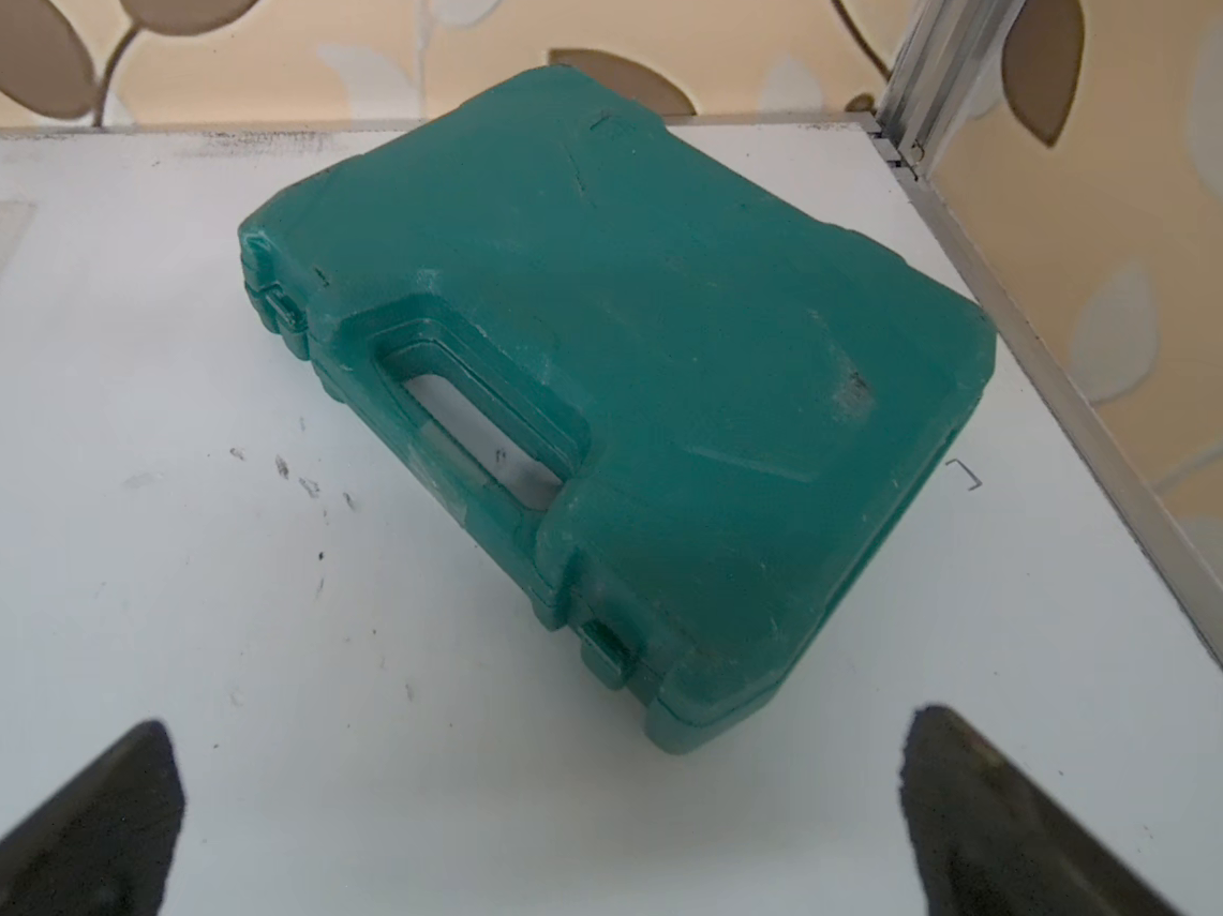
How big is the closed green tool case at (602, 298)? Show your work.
True size ≈ 23.8 cm
Opposite edges: (435, 120), (861, 573)
Size in the image = √((861 - 435)² + (573 - 120)²) = 622 px
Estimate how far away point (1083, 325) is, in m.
0.34
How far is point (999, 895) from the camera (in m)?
0.08
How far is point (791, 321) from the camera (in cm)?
25.9
